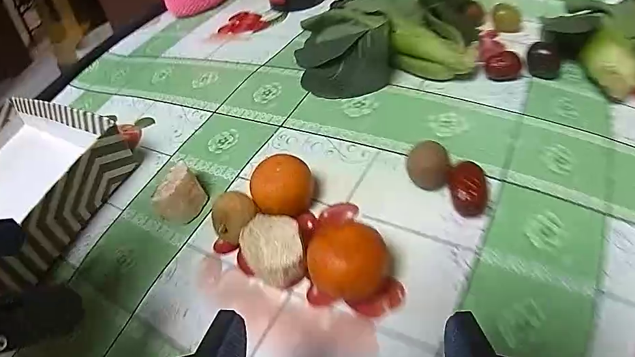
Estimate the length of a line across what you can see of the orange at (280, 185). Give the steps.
Actual size: about 3.0 cm
Endpoints: (250, 185), (313, 185)
Size in the image = 313 - 250 = 63 px
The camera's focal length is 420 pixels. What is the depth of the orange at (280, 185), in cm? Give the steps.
Depth = focal length * actual size / size in the image = 420 * 3.0 / 63 = 20.0 cm
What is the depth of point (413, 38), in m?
0.26
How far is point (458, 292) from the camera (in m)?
0.17
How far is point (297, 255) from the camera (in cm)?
17.5
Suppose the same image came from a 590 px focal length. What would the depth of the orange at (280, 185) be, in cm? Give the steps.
Depth = focal length * actual size / size in the image = 590 * 3.0 / 63 = 28.1 cm
